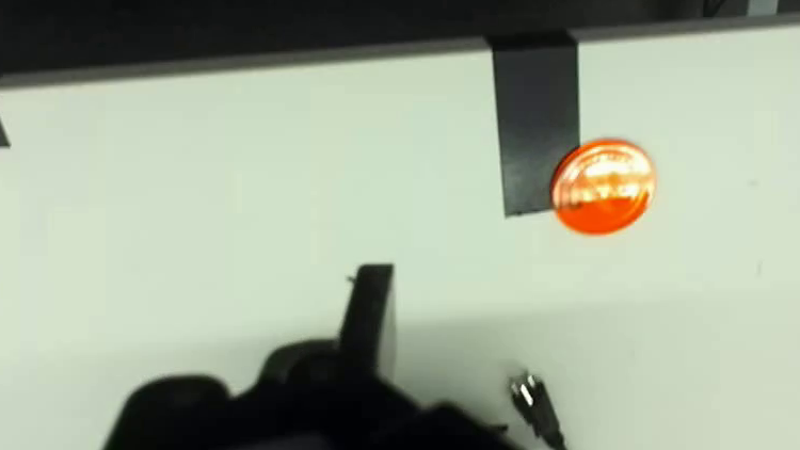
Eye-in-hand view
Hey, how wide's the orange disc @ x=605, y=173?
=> 3 in
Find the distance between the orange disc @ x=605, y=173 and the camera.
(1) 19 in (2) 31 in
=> (1) 19 in
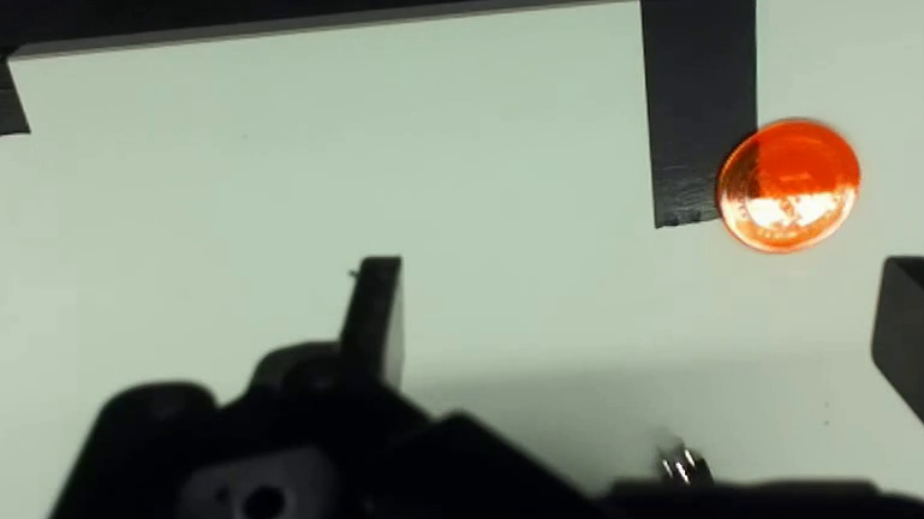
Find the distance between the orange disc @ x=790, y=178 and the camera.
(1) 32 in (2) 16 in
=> (2) 16 in
